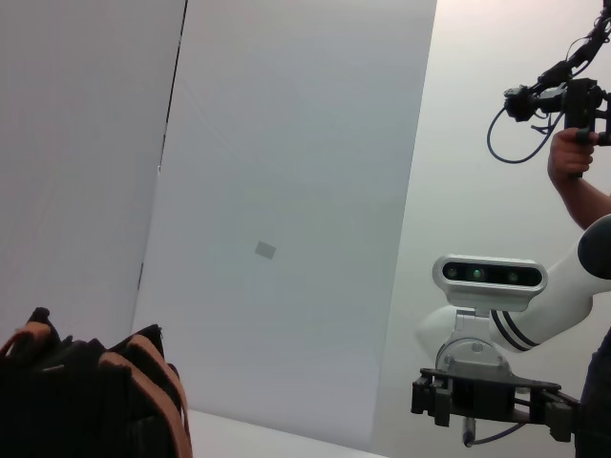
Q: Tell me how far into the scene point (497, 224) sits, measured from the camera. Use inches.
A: 76.9 inches
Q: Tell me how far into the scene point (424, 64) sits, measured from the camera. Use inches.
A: 37.0 inches
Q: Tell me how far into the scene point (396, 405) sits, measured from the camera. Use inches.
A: 77.5 inches
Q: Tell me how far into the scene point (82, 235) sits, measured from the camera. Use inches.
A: 31.5 inches
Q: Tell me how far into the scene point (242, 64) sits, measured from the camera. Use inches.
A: 38.1 inches
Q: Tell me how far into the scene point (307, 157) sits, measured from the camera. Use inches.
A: 37.0 inches
